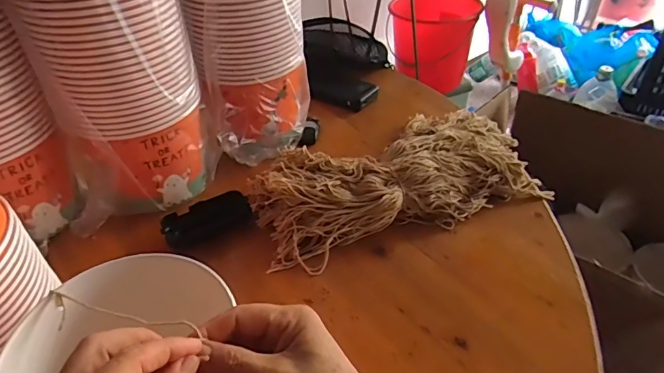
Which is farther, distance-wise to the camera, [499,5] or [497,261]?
[499,5]

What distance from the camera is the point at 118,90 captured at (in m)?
0.500

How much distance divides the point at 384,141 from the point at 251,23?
0.911 feet

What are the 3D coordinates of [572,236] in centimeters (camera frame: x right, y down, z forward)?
(48.9, 10.3, 93.9)

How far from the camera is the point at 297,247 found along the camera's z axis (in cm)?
55.0

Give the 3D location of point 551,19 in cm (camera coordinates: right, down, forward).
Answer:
(120.1, -91.4, 253.6)

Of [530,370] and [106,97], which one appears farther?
[106,97]

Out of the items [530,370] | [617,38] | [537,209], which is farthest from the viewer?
[617,38]

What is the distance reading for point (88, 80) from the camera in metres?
0.491

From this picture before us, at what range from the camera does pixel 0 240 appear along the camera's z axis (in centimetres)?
37.2

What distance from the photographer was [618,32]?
2.069 m

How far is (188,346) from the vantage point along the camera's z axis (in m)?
0.256

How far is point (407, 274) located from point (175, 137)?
328 mm

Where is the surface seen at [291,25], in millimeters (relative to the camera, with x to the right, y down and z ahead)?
(-53, -213, 606)

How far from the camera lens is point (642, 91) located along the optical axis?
168.1 centimetres

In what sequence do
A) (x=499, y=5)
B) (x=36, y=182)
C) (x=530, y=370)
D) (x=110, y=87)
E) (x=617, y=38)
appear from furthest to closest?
(x=617, y=38) > (x=499, y=5) > (x=36, y=182) > (x=110, y=87) > (x=530, y=370)

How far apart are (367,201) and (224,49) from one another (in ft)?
0.871

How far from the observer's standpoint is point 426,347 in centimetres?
45.7

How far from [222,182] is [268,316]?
42.2 centimetres

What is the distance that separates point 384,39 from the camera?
65.49 inches

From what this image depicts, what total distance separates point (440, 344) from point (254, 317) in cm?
24.9

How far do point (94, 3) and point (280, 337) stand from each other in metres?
0.370

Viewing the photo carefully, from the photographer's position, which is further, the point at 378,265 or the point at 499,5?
the point at 499,5
